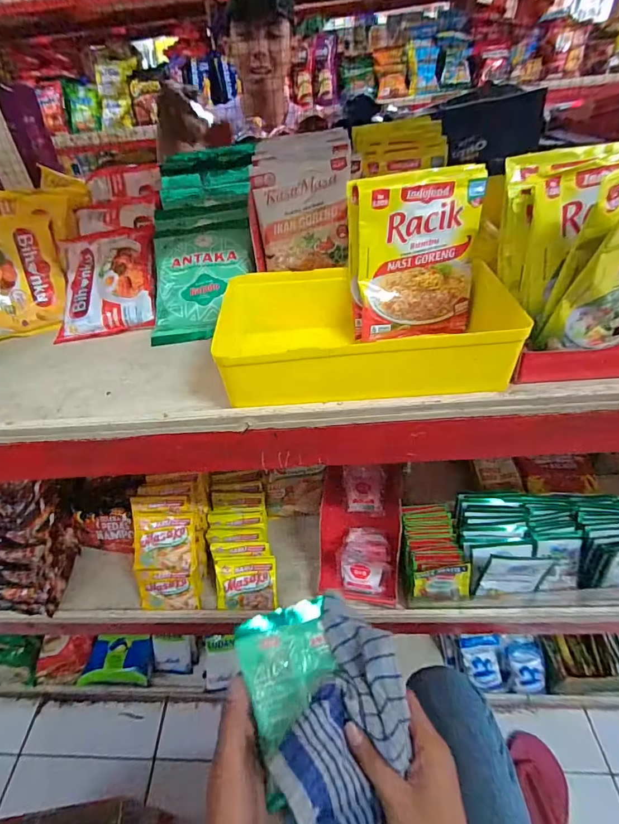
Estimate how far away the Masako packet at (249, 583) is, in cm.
58.6
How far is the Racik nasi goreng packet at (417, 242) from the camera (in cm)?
34.3
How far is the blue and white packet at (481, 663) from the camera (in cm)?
82.1
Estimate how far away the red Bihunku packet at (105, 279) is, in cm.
45.7
